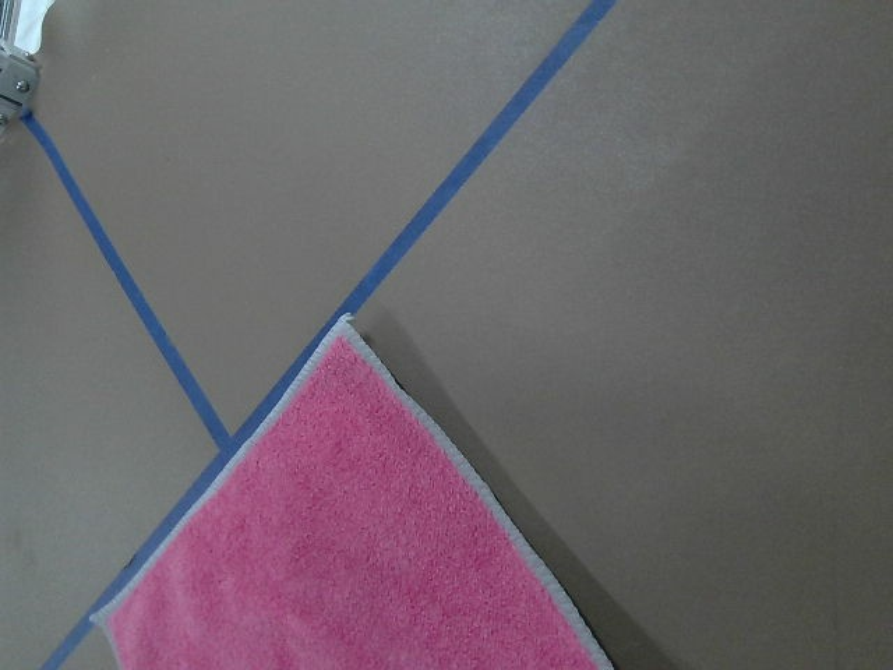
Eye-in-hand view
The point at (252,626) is 0.000 metres above the table.
